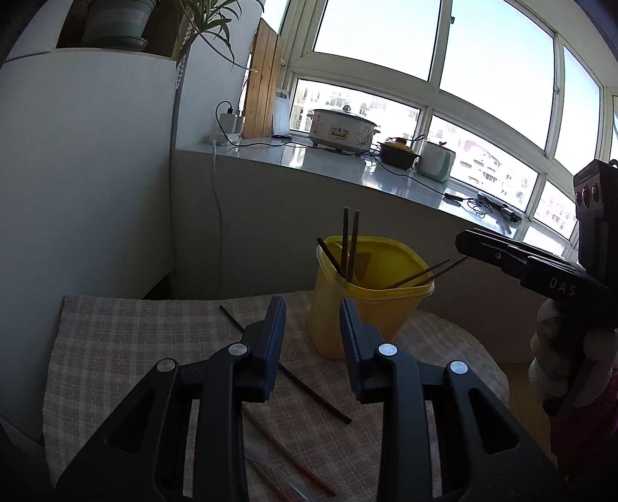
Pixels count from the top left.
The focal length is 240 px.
How far off is the point at [389, 317] from whoever took this picture?
25.6 cm
Has the point at [258, 171] got more than 60 cm of space between it and the camera?
nope
How far away from the viewer does the point at [247, 69] sit?
56.4 cm
For the point at [323, 92] and the point at [223, 322], which is farther from the camera?
the point at [323, 92]
Depth reading at the point at [413, 160]?
87.5 cm
Distance from the point at [323, 92] to the point at [223, 322]?
110.1 cm
What's the camera's distance to the point at [460, 239]?
15.8 cm
